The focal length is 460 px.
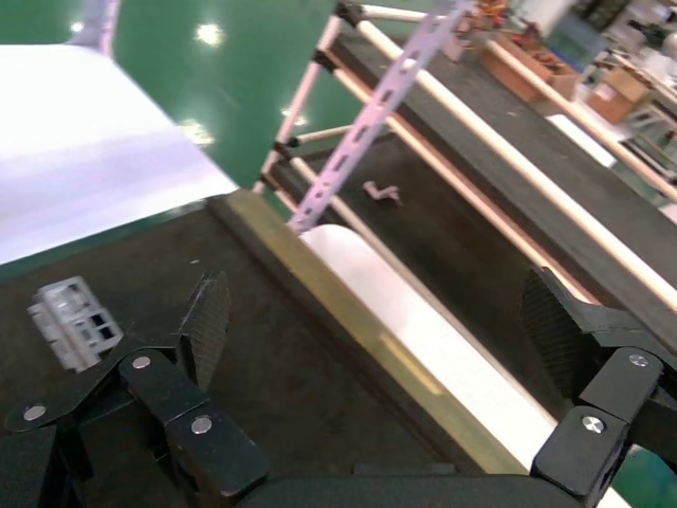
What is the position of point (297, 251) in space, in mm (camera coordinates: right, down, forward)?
(-43, -3, 491)

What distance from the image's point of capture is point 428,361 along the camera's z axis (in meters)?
0.551

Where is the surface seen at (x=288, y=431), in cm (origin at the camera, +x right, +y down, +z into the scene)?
(-4.2, 14.7, 37.9)

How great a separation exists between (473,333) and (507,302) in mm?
248

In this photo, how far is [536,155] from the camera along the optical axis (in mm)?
1204

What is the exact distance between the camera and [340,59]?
3.496 ft

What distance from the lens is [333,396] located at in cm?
41.7

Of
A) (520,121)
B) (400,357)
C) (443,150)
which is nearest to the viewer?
(400,357)

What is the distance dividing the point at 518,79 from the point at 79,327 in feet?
4.957

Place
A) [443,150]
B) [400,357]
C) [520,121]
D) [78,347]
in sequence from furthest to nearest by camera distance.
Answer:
[520,121] → [443,150] → [400,357] → [78,347]

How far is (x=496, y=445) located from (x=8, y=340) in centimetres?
43.3

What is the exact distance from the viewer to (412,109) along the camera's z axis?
0.990 m

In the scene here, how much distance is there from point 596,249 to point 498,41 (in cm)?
90.1

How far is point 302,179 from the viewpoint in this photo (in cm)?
131.6

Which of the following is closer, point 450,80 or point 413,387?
point 413,387

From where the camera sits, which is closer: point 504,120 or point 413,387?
point 413,387

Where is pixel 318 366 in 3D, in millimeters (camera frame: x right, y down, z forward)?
(-18, 105, 427)

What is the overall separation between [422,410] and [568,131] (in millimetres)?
1400

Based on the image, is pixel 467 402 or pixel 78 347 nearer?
pixel 78 347

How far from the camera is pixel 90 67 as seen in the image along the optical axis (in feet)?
2.248

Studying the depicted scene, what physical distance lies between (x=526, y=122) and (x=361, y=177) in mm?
516

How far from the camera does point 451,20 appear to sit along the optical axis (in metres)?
0.456

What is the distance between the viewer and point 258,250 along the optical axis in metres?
0.470
